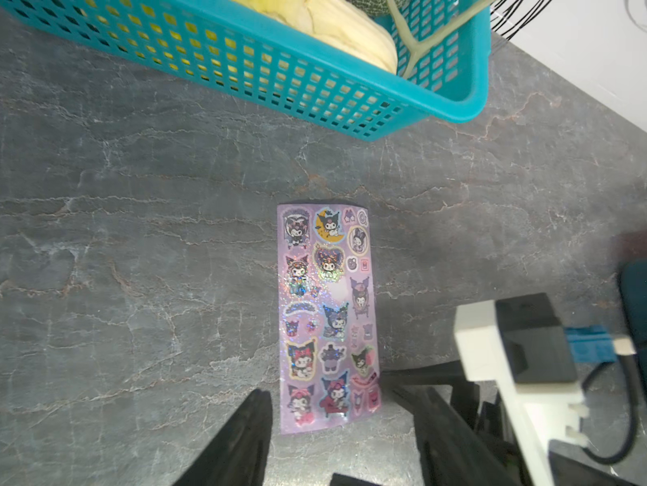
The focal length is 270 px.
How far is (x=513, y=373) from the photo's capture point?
119 millimetres

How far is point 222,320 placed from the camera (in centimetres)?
20.9

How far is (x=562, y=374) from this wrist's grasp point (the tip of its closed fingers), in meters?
0.098

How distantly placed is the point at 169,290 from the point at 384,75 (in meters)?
0.197

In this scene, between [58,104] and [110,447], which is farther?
[58,104]

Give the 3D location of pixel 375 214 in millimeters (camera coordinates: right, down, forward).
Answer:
(52, -26, 263)

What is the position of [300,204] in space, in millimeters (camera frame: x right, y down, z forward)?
(-19, -31, 240)

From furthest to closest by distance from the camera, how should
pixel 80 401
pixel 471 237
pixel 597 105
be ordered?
pixel 597 105 → pixel 471 237 → pixel 80 401

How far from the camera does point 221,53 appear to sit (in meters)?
0.181

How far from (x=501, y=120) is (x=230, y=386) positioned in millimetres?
417

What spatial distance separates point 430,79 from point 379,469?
1.006 ft

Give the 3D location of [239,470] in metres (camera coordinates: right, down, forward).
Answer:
(-0.021, 0.053, 0.069)

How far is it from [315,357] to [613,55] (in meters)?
0.600

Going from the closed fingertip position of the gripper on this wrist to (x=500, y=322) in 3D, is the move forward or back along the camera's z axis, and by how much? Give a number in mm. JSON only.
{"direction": "forward", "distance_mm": 28}

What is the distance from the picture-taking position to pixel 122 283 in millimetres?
196

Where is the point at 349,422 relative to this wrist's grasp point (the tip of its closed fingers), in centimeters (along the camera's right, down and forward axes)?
(1.5, 8.9, 12.9)

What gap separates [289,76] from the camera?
186 mm

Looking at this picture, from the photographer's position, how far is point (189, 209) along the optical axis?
216 millimetres

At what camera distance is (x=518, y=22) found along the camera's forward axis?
1.242ft

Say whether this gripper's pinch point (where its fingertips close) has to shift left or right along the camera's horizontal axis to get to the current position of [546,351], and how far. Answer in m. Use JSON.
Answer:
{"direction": "right", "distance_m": 0.090}

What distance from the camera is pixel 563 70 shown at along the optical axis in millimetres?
421

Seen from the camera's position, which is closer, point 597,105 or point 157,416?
point 157,416

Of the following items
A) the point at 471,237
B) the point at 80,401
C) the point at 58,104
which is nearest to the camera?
the point at 80,401

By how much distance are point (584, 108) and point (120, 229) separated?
24.91 inches

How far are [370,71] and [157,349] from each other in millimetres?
218

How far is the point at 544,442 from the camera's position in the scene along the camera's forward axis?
124mm

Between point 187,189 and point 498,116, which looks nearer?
point 187,189
